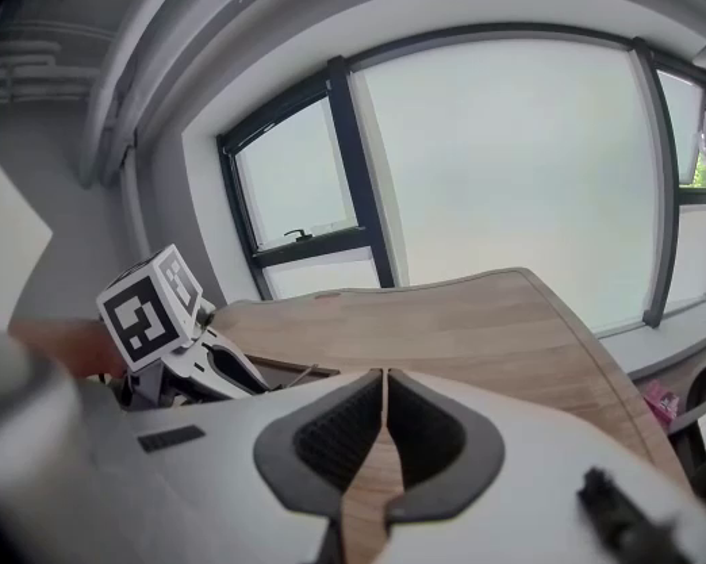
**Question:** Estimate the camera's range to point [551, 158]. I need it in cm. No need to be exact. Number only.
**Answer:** 55

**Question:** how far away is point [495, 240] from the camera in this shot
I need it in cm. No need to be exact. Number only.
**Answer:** 80

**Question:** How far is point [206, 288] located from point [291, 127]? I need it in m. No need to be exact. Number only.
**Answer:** 1.10

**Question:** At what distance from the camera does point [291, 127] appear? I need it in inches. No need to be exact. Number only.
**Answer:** 38

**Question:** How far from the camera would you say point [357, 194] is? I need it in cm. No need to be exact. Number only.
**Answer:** 90

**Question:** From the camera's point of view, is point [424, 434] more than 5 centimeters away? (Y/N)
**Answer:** Y.

